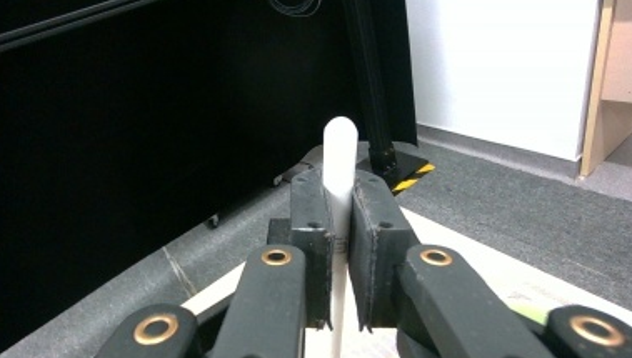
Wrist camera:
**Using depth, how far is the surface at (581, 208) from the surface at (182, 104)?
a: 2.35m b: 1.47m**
b

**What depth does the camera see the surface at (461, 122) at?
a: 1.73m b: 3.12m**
a

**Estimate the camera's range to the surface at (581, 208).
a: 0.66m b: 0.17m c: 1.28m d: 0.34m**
c

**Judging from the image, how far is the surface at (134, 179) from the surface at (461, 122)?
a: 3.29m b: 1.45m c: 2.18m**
b

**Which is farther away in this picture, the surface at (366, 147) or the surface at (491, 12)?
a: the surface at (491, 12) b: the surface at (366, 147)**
b

